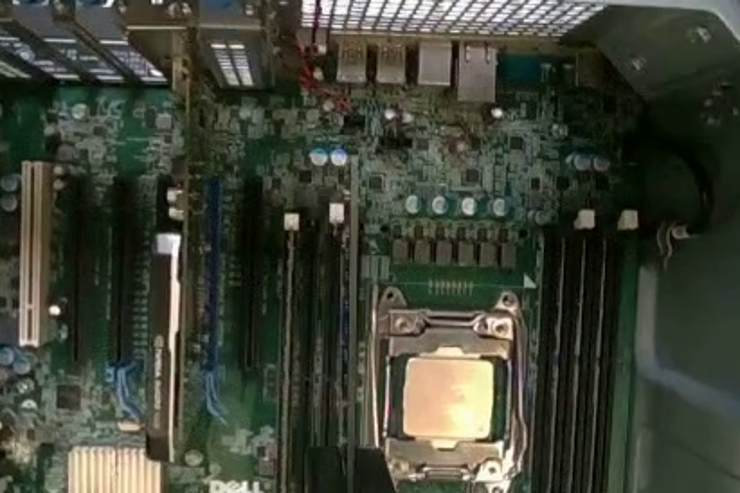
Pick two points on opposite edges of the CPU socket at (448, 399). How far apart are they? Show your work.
Actual span ≈ 8.0 cm
Edge pixels: (448, 312), (448, 477)
Span in pixels = 477 - 312 = 165 px
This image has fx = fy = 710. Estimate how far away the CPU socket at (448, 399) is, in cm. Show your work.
Distance = focal length · actual span / span in pixels = 710 · 8.0 / 165 = 34.4 cm
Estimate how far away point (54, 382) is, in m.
0.342
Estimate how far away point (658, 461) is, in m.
0.322
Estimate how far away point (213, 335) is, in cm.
33.9
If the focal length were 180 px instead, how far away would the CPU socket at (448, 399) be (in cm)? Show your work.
Distance = focal length · actual span / span in pixels = 180 · 8.0 / 165 = 8.7 cm
